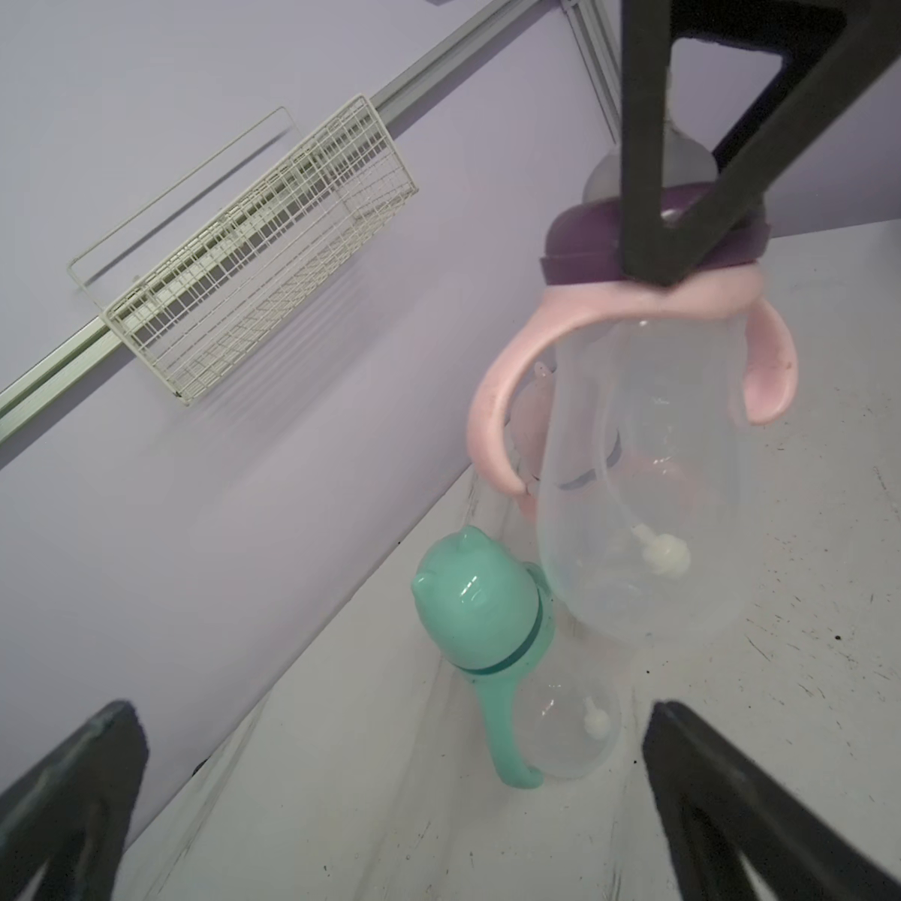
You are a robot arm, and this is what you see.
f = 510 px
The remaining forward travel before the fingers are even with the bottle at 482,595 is 0.15 metres.
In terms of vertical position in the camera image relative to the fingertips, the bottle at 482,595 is further up.
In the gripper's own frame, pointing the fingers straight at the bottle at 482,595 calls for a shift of 0.04 metres to the right and 0.10 metres down.
